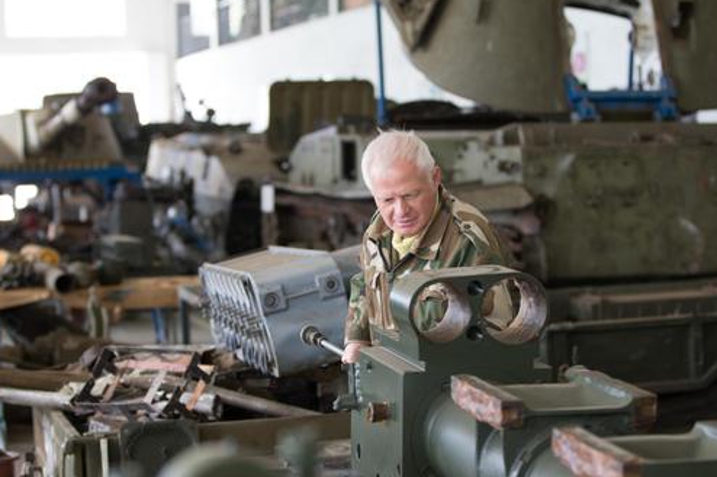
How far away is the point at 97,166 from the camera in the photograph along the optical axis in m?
13.6

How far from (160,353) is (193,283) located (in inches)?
124

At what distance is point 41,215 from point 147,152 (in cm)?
168

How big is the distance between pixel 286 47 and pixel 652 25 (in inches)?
655

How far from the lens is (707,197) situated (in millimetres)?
7484

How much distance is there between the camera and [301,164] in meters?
9.97

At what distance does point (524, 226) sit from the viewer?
23.5ft

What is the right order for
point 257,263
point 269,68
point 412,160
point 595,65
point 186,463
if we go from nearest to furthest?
point 186,463 → point 412,160 → point 257,263 → point 595,65 → point 269,68

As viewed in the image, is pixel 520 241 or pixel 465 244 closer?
pixel 465 244

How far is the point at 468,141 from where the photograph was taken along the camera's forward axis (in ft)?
25.3

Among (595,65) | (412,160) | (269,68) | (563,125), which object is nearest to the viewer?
(412,160)

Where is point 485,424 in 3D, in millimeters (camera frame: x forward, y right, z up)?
(2223, 210, -308)

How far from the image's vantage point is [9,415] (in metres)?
7.43

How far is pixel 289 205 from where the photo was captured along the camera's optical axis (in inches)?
379

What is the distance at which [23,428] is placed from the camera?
7.50m

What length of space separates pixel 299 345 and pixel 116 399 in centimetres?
67

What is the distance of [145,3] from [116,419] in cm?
2766

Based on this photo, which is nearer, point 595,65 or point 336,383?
point 336,383

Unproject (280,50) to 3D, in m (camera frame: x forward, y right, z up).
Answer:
(25.12, -1.45, 3.52)

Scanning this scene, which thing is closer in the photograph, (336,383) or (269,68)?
(336,383)

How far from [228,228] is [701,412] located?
5074mm

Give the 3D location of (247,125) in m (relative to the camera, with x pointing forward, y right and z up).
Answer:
(15.72, -1.30, 1.32)

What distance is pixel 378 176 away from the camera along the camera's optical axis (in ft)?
11.1
